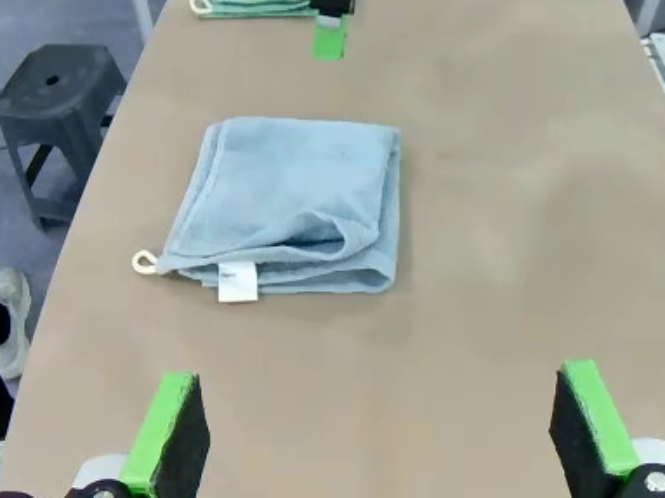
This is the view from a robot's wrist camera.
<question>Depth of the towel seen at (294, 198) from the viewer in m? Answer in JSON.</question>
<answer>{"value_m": 0.550}</answer>
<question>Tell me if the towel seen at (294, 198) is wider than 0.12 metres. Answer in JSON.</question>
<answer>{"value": true}</answer>
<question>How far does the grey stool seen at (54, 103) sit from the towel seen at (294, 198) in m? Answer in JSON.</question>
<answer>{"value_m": 1.012}</answer>
